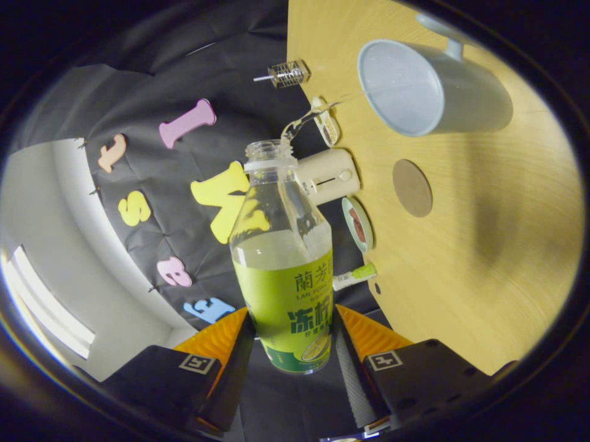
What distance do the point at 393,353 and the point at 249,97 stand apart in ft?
2.913

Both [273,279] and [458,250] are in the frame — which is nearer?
[273,279]

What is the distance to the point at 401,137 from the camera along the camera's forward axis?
270 mm

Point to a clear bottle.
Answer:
(283,258)

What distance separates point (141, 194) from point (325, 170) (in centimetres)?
90.1

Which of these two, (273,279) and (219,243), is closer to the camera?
(273,279)

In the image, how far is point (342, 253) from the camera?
917 millimetres

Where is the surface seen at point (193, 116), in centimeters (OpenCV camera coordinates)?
(-43.0, -51.4, 64.8)

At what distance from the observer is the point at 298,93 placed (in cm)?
62.6

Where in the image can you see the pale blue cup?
(429, 86)

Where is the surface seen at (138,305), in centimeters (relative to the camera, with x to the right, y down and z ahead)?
(-125.3, 76.7, 105.0)

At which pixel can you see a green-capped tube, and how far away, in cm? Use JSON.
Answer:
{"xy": [354, 277], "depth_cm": 67.0}

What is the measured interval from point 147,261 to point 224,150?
0.872 metres

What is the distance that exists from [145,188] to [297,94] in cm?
85.1

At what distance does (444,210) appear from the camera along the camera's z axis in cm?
22.8

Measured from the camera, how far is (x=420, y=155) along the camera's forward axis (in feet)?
0.791

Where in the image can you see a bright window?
(48, 301)

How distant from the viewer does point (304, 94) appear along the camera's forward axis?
24.92 inches

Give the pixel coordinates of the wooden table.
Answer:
[479, 258]

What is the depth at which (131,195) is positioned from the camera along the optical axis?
0.761m

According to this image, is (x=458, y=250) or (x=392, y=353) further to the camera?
(x=458, y=250)

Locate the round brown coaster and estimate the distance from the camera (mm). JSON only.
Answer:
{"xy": [412, 188], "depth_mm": 308}

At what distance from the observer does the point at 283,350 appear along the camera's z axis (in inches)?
4.22
